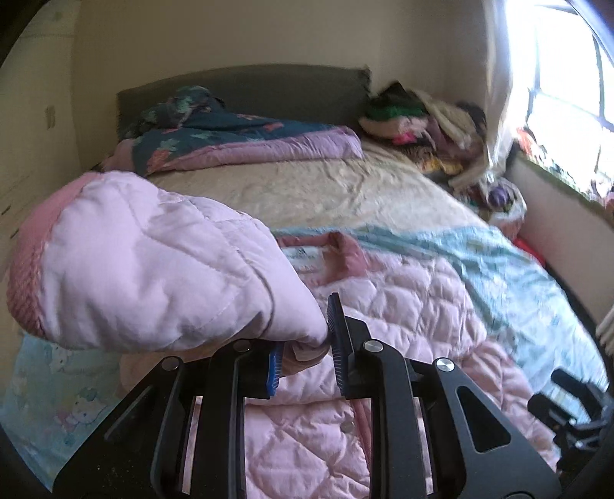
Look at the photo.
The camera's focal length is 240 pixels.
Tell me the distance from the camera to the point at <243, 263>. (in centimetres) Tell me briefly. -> About 8.3 cm from the camera.
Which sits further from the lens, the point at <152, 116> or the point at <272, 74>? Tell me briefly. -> The point at <272, 74> is the more distant one.
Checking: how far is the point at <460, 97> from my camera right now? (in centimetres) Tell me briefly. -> Depth: 157.0 cm.
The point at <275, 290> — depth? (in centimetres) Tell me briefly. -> I'd say 8.2 cm.
